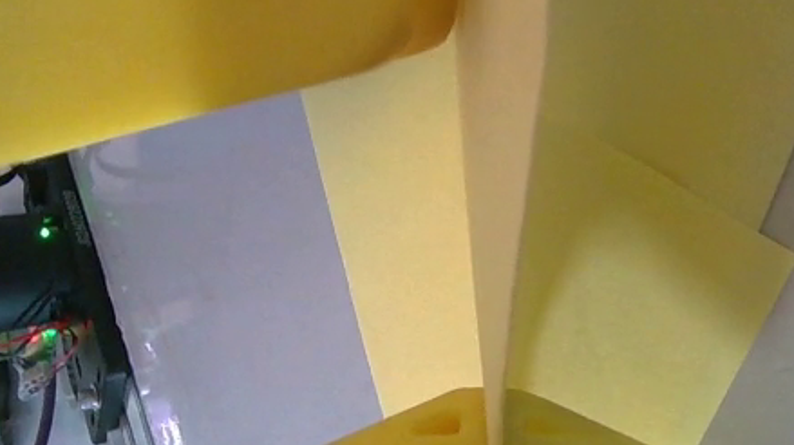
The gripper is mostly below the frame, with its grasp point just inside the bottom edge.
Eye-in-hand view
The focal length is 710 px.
Q1. gap between jaw tips and the yellow paper at (644, 297)? [m]
A1. 0.026 meters

